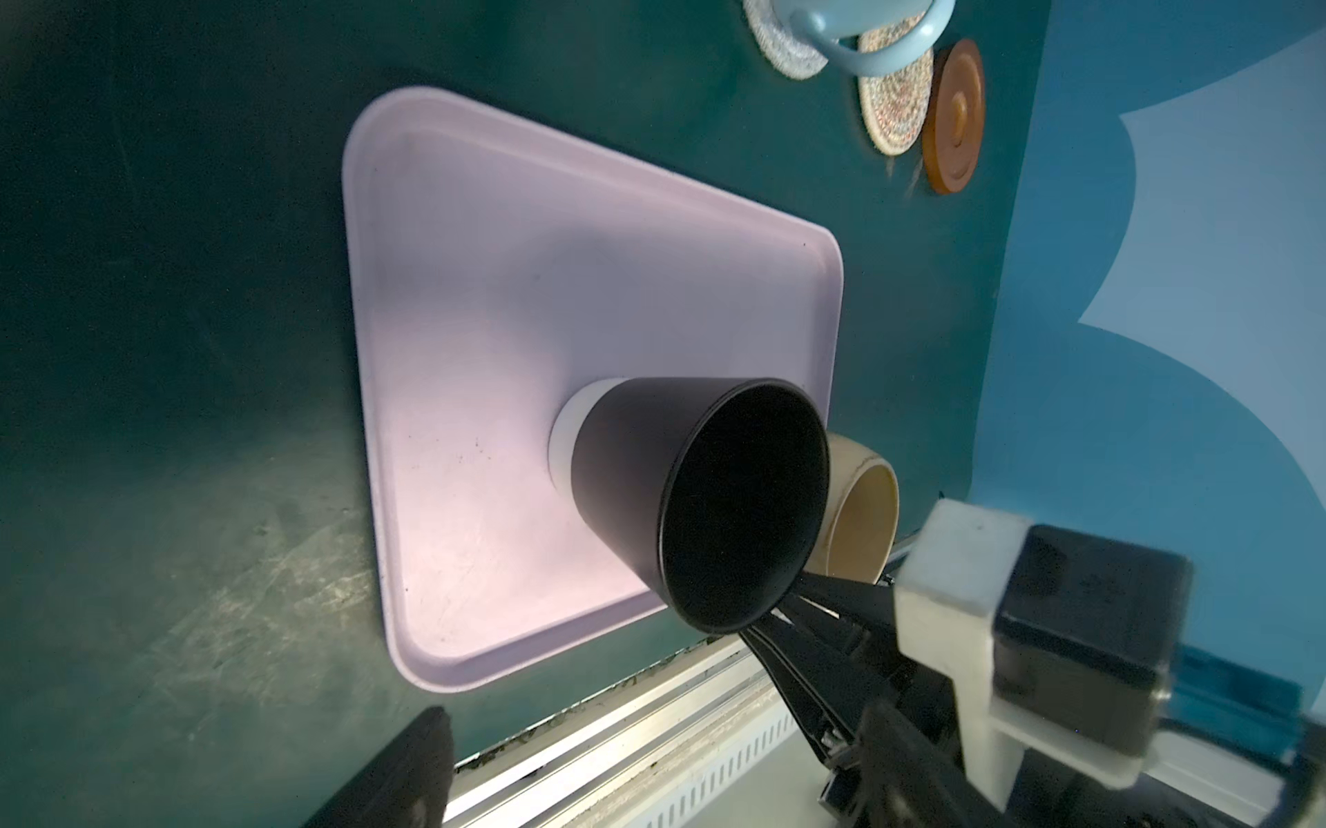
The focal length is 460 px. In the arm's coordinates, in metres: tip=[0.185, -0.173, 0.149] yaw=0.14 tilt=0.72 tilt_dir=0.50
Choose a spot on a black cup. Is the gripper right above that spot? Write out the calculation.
Black cup: at (651, 432)
Going straight down, the gripper lands at: (444, 516)
Gap right in the picture ≈ 0.054 m
Gap up in the picture ≈ 0.038 m
Picture right, in the arm's axes = (cos(yaw), sin(yaw)) = (cos(0.14), sin(0.14)) = (0.990, 0.140)
Picture up, in the arm's axes = (-sin(yaw), cos(yaw)) = (-0.140, 0.990)
Move = gap right × picture right + gap up × picture up = 0.054 × (0.990, 0.140) + 0.038 × (-0.140, 0.990) = (0.048, 0.045) m
Target = tip + move = (0.185, -0.173) + (0.048, 0.045) = (0.233, -0.128) m
Distance to move = √(0.048² + 0.045²) = 0.066 m
Lined up (within 0.02 m)? 0.066 ≥ 0.02, so no
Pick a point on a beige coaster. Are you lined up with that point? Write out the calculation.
Beige coaster: at (895, 96)
Going straight down, the gripper lands at: (444, 516)
Gap right in the picture ≈ 0.340 m
Gap up in the picture ≈ 0.233 m
Picture right, in the arm's axes = (cos(yaw), sin(yaw)) = (cos(0.14), sin(0.14)) = (0.990, 0.140)
Picture up, in the arm's axes = (-sin(yaw), cos(yaw)) = (-0.140, 0.990)
Move = gap right × picture right + gap up × picture up = 0.340 × (0.990, 0.140) + 0.233 × (-0.140, 0.990) = (0.304, 0.278) m
Target = tip + move = (0.185, -0.173) + (0.304, 0.278) = (0.489, 0.105) m
Distance to move = √(0.304² + 0.278²) = 0.412 m
Lined up (within 0.02 m)? 0.412 ≥ 0.02, so no
